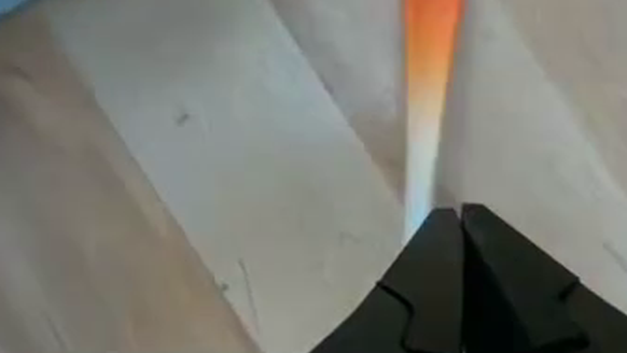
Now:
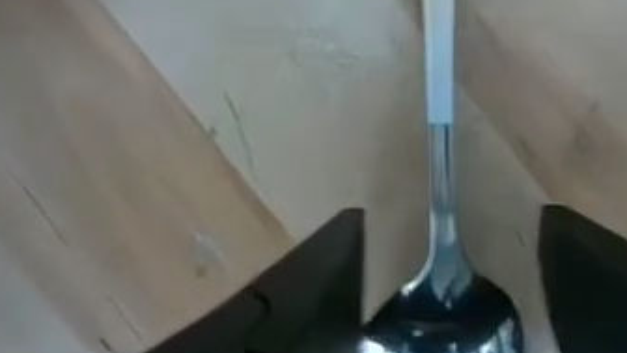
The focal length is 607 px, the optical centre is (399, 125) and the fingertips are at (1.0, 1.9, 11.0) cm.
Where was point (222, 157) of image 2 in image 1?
[230, 309]
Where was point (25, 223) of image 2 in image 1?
[44, 352]
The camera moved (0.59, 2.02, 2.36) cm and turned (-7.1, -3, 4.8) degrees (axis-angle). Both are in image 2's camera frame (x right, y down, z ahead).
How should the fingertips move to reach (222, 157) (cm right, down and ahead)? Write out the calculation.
Match in image 1: (230, 309)
Lens distortion: small
Without the rotation = (230, 309) rotated by (7.1, 3, -4.8) degrees = (280, 239)
Shift in y = 239 − 157 = 82 px
Pixels from centre = 239 − 125 = 114 px
Depth = (focal length × move down − pixels from centre × move ahead) / shift = (607 × 2.02 − 114 × 2.36) / 82 = (1226.14 − 269.04) / 82 = 957.1 / 82 = 11.7 cm
Right of the camera = (x − centre x) × depth / focal length = (222 − 399) × 11.7 / 607 = -3.4 cm
Down from the camera = (y − centre y) × depth / focal length = (157 − 125) × 11.7 / 607 = 0.6 cm
Offset = (right, down, depth) − fingertips = (-3.4, 0.6, 11.7) − (1.0, 1.9, 11.0) = (-4.4, -1.3, 0.7) cm
Between the fingers? maybe
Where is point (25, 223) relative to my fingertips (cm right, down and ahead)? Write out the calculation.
Match in image 1: (44, 352)
Lens distortion: small
Without the rotation = (44, 352) rotated by (7.1, 3, -4.8) degrees = (114, 290)
Shift in x = 114 − 25 = 89 px
Pixels from centre = 114 − 399 = -285 px
Depth = (focal length × move right − pixels from centre × move ahead) / shift = (607 × 0.59 − (-285) × 2.36) / 89 = (358.13 − (-672.6)) / 89 = 1030.73 / 89 = 11.6 cm
Right of the camera = (x − centre x) × depth / focal length = (25 − 399) × 11.6 / 607 = -7.1 cm
Down from the camera = (y − centre y) × depth / focal length = (223 − 125) × 11.6 / 607 = 1.9 cm
Offset = (right, down, depth) − fingertips = (-7.1, 1.9, 11.6) − (1.0, 1.9, 11.0) = (-8.1, 0.0, 0.6) cm
Between the fingers? no
